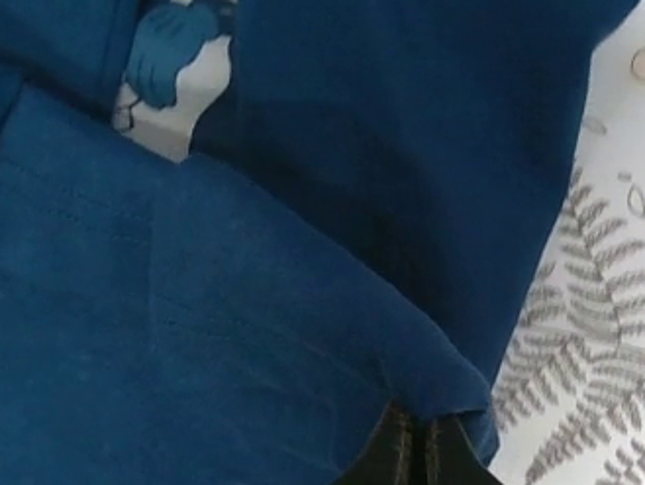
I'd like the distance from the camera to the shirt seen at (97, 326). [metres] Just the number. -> 0.23
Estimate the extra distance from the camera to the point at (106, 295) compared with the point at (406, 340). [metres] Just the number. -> 0.07
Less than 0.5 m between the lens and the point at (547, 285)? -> yes
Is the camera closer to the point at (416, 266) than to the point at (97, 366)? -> yes
